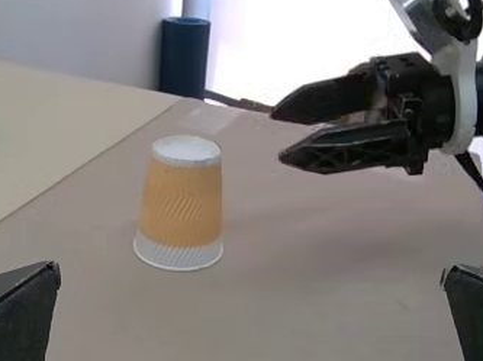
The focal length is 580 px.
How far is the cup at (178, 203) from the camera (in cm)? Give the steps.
Actual size ≈ 10.3 cm
Opposite edges: (178, 135), (178, 270)
Apparent size = 270 - 135 = 135 px
Distance from the camera = focal length * actual size / apparent size = 580 * 10.3 / 135 = 44.3 cm
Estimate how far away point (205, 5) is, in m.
1.483
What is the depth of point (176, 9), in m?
1.500
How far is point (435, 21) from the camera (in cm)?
34.1
